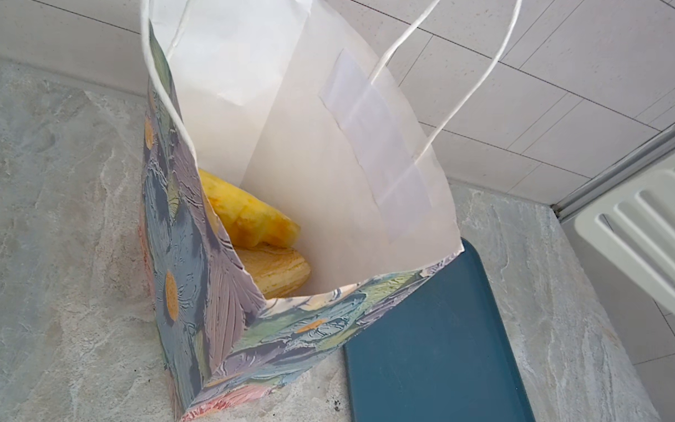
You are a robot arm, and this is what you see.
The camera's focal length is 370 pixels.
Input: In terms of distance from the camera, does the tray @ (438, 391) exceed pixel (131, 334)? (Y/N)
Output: Y
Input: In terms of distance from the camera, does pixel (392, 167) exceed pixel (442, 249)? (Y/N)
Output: Y
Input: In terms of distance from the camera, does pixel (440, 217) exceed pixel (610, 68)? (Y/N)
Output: N
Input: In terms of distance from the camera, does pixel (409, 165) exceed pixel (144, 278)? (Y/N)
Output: N
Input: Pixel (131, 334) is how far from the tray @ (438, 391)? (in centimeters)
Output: roughly 37.8 centimeters
